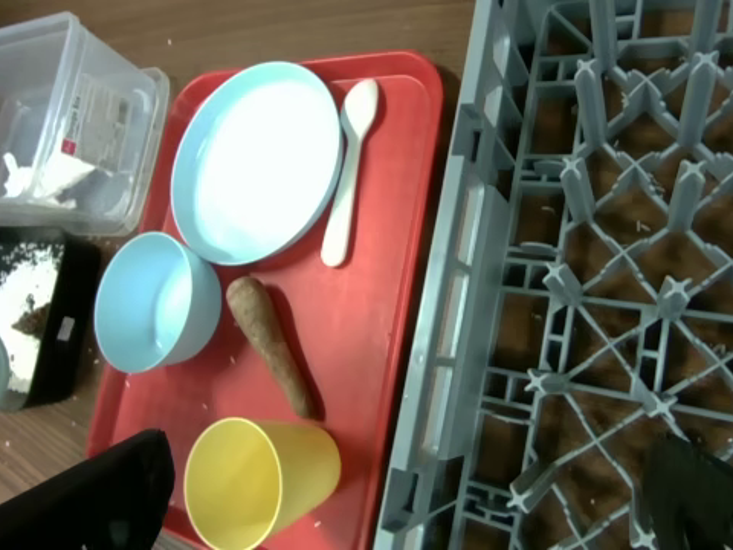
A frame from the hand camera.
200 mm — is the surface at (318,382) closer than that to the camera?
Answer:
No.
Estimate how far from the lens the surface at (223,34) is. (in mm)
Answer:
About 523 mm.
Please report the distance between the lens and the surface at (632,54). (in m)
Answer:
About 0.304 m.
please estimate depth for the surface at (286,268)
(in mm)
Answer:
About 419 mm.
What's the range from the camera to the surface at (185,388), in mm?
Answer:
About 448 mm.
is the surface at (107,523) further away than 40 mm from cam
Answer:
Yes.
